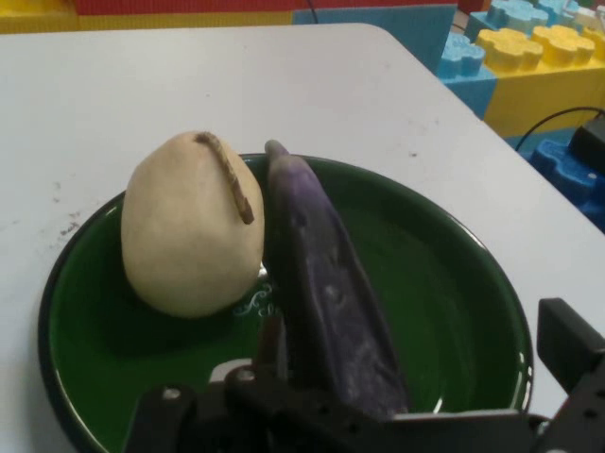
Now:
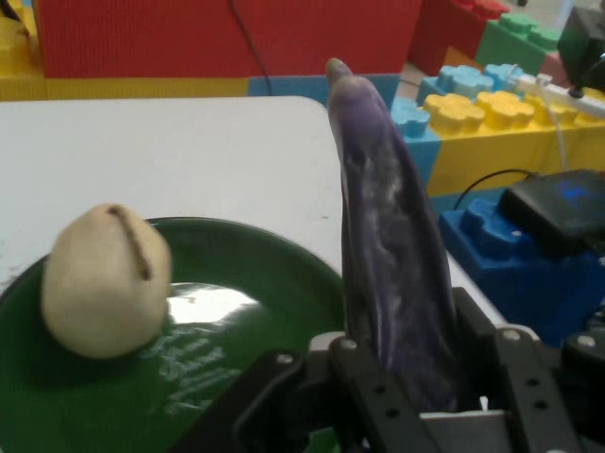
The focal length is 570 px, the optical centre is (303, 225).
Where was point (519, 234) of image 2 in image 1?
[595, 177]
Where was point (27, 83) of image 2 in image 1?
[58, 22]
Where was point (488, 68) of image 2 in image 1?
[541, 1]
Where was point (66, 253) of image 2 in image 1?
[149, 190]
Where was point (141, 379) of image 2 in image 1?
[237, 342]
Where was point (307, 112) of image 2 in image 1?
[373, 39]
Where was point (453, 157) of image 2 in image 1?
[508, 97]
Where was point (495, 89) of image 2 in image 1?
[551, 23]
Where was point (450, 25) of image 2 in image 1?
out of view
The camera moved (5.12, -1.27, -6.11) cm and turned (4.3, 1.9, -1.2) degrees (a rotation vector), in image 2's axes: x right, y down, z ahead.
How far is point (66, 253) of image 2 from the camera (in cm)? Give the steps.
In image 1: (149, 190)
Lens distortion: small
Corrected for the turn = (149, 190) rotated by (-4.3, -1.9, 1.2) degrees = (129, 229)
Parallax in x = 129 - 66 = 63 px
Pixels from centre = 129 - 303 = -174 px
Depth = (focal length * move right - pixels from centre * move ahead) / parallax = (570 * 5.12 - (-174) * (-6.11)) / 63 = (2918.4 - 1063.14) / 63 = 1855.26 / 63 = 29.4 cm
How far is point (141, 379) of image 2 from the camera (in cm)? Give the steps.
In image 1: (237, 342)
Lens distortion: small
Corrected for the turn = (237, 342) rotated by (-4.3, -1.9, 1.2) degrees = (213, 386)
Parallax in x = 213 - 141 = 72 px
Pixels from centre = 213 - 303 = -90 px
Depth = (focal length * move right - pixels from centre * move ahead) / parallax = (570 * 5.12 - (-90) * (-6.11)) / 72 = (2918.4 - 549.9) / 72 = 2368.5 / 72 = 32.9 cm
